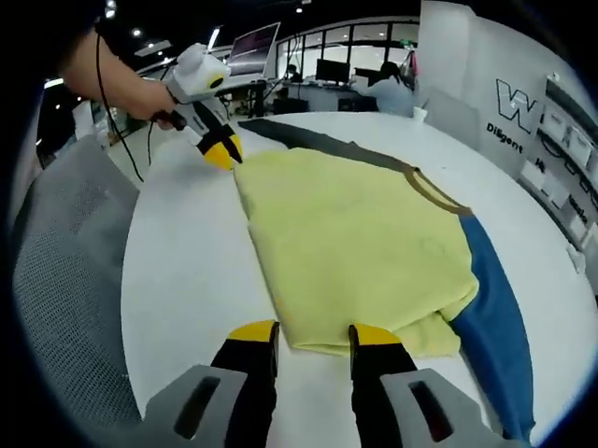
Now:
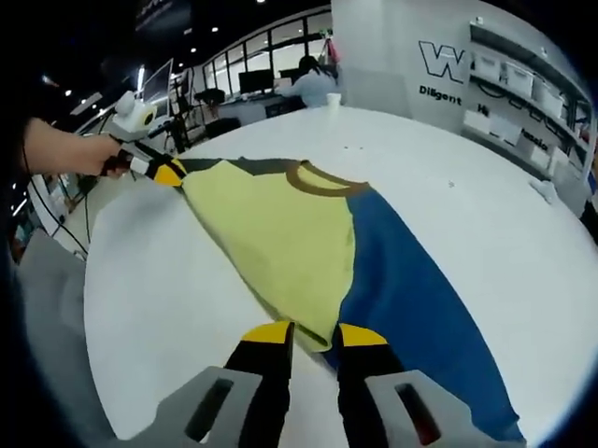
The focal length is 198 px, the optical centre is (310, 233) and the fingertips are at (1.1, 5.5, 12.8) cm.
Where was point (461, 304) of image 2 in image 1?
[523, 327]
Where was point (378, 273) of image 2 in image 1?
[485, 286]
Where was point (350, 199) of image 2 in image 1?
[462, 219]
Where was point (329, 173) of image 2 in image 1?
[438, 188]
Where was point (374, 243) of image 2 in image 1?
[481, 262]
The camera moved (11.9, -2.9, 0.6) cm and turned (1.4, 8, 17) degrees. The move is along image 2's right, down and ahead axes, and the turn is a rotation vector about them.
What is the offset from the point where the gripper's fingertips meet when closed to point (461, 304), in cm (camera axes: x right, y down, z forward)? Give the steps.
In image 1: (523, 327)
Lens distortion: too large to triangulate
Depth by eye: about 13.3 cm
Right of the camera: about 13.8 cm
Down from the camera: about 6.5 cm
From the fingertips = (right, down, depth) - fingertips = (13.8, 6.5, 13.3) - (1.1, 5.5, 12.8) = (12.7, 1.0, 0.5) cm
Between the fingers? no
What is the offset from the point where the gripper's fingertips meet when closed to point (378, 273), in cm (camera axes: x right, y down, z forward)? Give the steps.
In image 1: (485, 286)
Lens distortion: too large to triangulate
Depth by eye: about 16.5 cm
Right of the camera: about 6.0 cm
Down from the camera: about 3.5 cm
From the fingertips = (right, down, depth) - fingertips = (6.0, 3.5, 16.5) - (1.1, 5.5, 12.8) = (4.9, -2.0, 3.7) cm
Between the fingers? no
